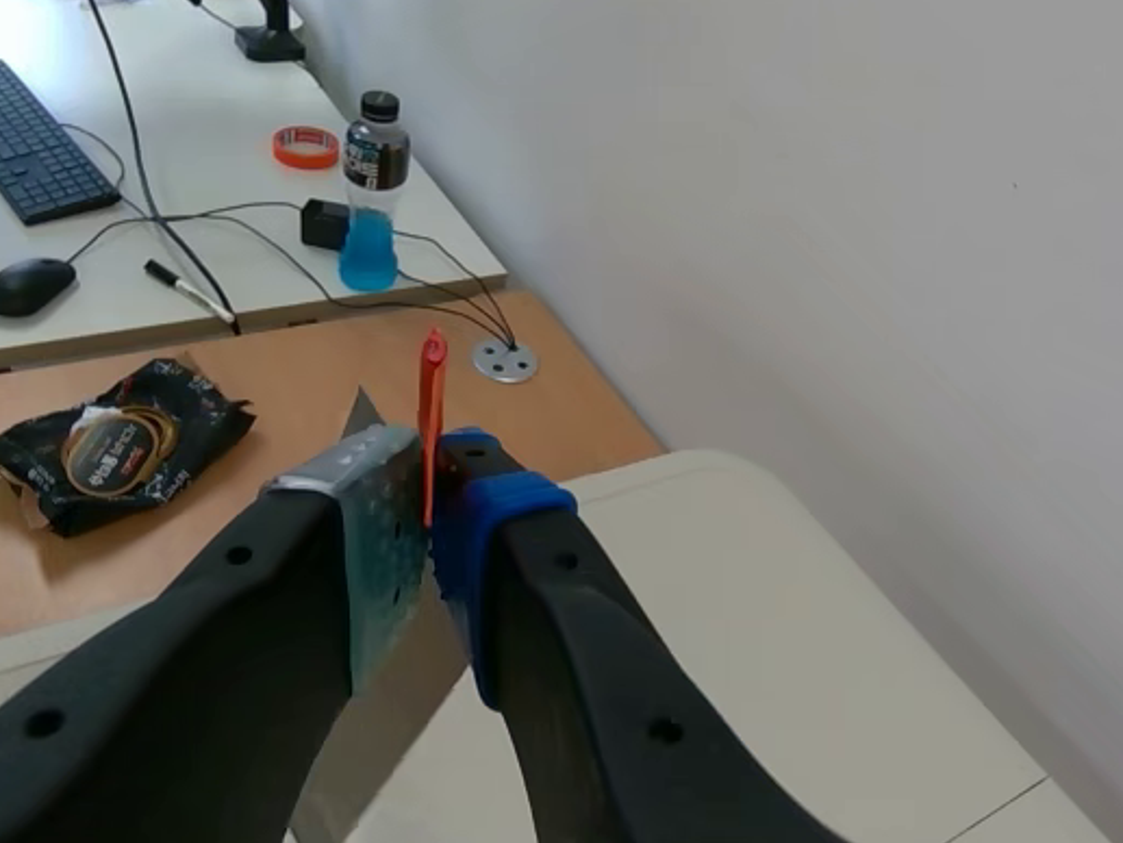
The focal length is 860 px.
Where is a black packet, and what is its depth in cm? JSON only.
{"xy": [98, 461], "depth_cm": 73.3}
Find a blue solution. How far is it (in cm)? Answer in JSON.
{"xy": [370, 266], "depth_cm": 99.8}
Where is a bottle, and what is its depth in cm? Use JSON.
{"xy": [379, 142], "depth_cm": 86.9}
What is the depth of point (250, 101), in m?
1.281
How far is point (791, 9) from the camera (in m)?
0.638
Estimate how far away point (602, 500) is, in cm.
53.5
